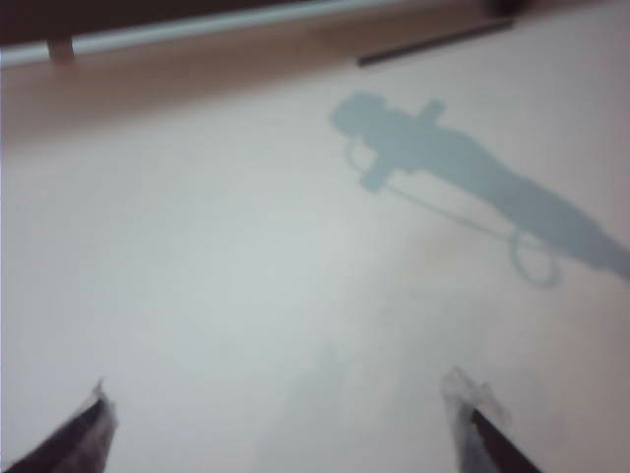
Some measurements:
Input: Check: the spot at [236, 189] nearer than 20 in to camera? Answer in JSON.
Output: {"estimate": true}
Input: Please determine how far apart the spot at [26, 359] and the spot at [504, 304] are. [inches] Answer in JSON.
Output: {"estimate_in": 13.8}
Input: Find the difference in distance from the camera, the spot at [504, 304] versus the spot at [26, 359]. [inches] Answer in JSON.
Output: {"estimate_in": 3.9}
Input: Find the distance between the spot at [42, 322] and the camera. [inches] Answer in JSON.
Output: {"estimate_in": 11.6}
Input: How far from the camera would you say the spot at [402, 327] is in inches? Answer in JSON.
Output: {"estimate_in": 13.5}
Input: Depth estimate for the spot at [383, 380], please. [inches] Answer in JSON.
Output: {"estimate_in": 12.3}
Input: How long would a straight line from the spot at [383, 380] to the spot at [42, 322] be in inches? Answer in JSON.
Output: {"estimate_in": 9.1}
Input: From the camera, how far is the spot at [515, 394] in inches? Answer in JSON.
Output: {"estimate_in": 12.8}
